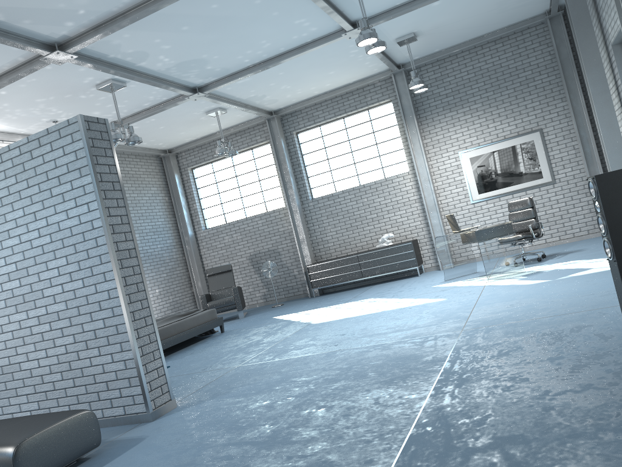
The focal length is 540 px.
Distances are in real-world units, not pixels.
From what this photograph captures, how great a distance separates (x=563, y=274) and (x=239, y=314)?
610 centimetres

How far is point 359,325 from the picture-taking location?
6.37 metres

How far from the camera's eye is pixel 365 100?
1086 cm

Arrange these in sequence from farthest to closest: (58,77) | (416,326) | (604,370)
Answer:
(58,77)
(416,326)
(604,370)

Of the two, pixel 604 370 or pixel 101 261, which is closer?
pixel 604 370

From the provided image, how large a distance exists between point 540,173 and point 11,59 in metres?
8.43

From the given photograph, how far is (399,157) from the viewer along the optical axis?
10.9 metres

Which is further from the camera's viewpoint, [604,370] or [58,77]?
[58,77]

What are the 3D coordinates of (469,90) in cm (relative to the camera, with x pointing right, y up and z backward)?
(297, 268, -1009)

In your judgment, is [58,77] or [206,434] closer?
[206,434]

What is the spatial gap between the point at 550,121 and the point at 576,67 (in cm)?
99

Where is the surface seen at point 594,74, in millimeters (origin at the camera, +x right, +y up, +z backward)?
(3460, 1935, -6564)

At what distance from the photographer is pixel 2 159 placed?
4656 mm

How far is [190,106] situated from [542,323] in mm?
7386

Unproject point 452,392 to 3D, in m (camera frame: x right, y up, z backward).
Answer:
(0.84, -0.94, -3.19)

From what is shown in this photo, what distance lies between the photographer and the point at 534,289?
5.87 m

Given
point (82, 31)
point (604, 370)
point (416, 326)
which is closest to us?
point (604, 370)

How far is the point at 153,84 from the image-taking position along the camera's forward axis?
788cm

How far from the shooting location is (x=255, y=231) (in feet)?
39.5

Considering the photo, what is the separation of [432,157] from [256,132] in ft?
12.8

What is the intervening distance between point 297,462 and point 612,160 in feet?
18.8

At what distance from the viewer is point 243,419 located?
12.1ft

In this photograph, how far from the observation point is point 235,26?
6900mm
